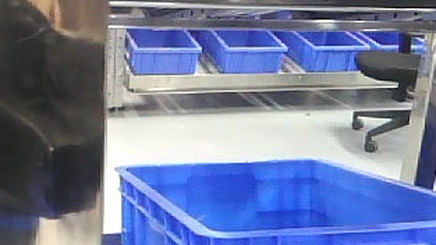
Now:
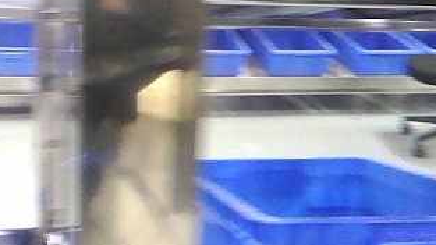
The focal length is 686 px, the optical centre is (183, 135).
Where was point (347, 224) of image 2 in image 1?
[298, 236]
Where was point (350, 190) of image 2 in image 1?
[302, 193]
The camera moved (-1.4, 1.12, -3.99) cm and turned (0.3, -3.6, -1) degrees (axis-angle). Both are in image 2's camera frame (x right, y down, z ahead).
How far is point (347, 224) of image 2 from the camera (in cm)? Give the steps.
Match in image 1: (298, 236)
Lens distortion: small
Corrected for the turn = (298, 236) rotated by (-0.3, 3.6, 1) degrees = (341, 243)
Parallax in y = 243 - 224 = 19 px
Pixels from centre = 243 - 135 = 108 px
Depth = (focal length * move down - pixels from centre * move ahead) / parallax = (686 * 1.12 - 108 * (-3.99)) / 19 = (768.32 - (-430.92)) / 19 = 1199.24 / 19 = 63.1 cm
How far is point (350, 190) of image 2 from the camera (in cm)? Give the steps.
Match in image 1: (302, 193)
Lens distortion: small
Corrected for the turn = (302, 193) rotated by (-0.3, 3.6, 1) degrees = (346, 200)
Parallax in y = 200 - 190 = 10 px
Pixels from centre = 200 - 135 = 65 px
Depth = (focal length * move down - pixels from centre * move ahead) / parallax = (686 * 1.12 - 65 * (-3.99)) / 10 = (768.32 - (-259.35)) / 10 = 1027.67 / 10 = 102.8 cm
